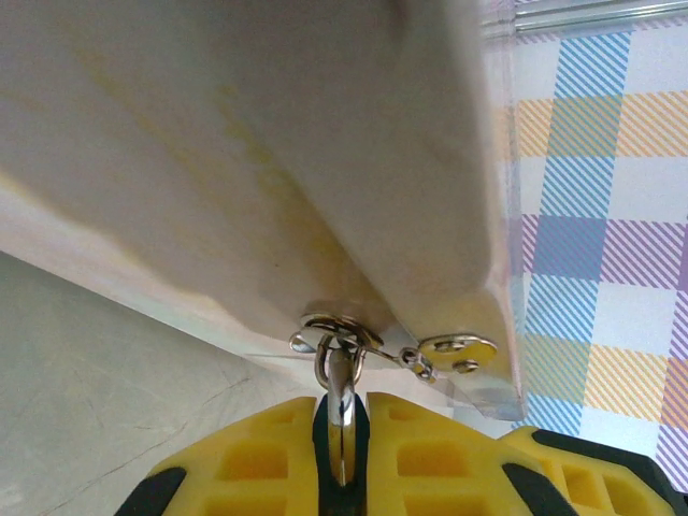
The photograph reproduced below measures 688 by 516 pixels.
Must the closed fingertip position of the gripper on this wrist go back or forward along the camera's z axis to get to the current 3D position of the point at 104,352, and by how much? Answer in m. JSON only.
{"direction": "forward", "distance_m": 0.033}

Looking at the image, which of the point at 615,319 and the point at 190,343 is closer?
the point at 190,343

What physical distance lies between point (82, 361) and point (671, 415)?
26.81 inches

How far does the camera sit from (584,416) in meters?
0.585

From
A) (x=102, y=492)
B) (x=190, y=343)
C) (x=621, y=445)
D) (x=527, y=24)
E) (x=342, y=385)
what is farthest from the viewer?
(x=527, y=24)

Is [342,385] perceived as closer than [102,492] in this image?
Yes

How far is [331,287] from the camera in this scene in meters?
0.076

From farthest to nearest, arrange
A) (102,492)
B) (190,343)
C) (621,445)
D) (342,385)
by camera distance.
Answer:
(621,445) → (190,343) → (102,492) → (342,385)

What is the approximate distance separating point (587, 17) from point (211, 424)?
0.716m

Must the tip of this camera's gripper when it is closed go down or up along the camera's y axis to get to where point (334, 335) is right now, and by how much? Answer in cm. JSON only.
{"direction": "up", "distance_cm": 2.1}

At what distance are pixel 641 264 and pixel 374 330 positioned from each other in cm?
62.4

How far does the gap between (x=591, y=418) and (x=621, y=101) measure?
446 mm

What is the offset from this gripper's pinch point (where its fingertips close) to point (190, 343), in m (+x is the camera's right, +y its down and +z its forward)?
(-0.055, -0.004, 0.063)

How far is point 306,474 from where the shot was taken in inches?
2.42

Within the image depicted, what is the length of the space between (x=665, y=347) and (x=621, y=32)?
0.441 m

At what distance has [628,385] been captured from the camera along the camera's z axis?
22.22 inches

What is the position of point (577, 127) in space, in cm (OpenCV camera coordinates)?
(35.1, -19.3, 61.2)

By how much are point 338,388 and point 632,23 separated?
0.743 meters

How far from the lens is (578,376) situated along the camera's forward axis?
592 mm

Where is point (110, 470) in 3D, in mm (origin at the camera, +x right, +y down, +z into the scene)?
(-72, 67, 132)

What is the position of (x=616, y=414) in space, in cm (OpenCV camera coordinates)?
(37.9, 21.1, 56.8)

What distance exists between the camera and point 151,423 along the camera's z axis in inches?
5.65

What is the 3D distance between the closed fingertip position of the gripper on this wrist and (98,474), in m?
0.088

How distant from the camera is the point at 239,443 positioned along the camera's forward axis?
0.070 metres

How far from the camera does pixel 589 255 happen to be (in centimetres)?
59.5

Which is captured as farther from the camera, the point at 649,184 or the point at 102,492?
the point at 649,184

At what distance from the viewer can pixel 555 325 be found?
1.999 feet
